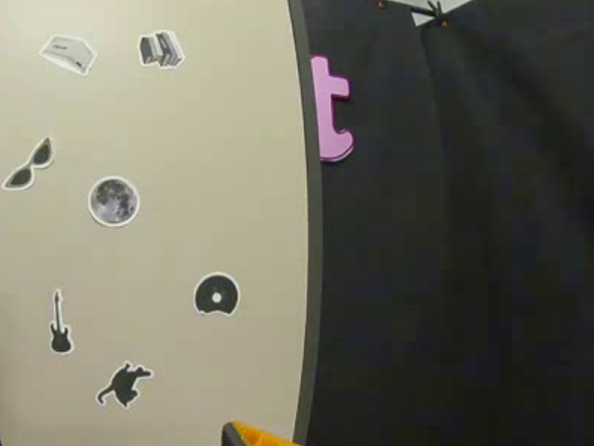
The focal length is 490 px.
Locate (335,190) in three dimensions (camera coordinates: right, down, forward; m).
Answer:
(0.100, -0.089, 1.218)

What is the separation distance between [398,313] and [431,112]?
0.616 metres

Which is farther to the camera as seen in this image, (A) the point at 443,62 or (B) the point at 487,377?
(A) the point at 443,62

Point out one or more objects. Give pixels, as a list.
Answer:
- tall pale shoe cabinet [117,270]

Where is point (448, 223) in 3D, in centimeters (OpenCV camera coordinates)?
(41.3, 0.1, 128.1)

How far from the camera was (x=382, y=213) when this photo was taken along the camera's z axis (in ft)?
4.172

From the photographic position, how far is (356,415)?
1.239 metres

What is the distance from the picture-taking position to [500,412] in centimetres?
103.3

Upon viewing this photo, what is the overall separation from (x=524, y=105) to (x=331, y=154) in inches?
20.34

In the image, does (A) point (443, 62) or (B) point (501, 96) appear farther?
(A) point (443, 62)

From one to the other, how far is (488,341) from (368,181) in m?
0.547

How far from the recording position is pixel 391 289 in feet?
4.178

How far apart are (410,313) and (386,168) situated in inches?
17.18

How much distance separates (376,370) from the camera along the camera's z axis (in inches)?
49.57

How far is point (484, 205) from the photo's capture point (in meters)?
1.171

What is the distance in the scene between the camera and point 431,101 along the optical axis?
1323 mm

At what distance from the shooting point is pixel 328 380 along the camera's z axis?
1198mm
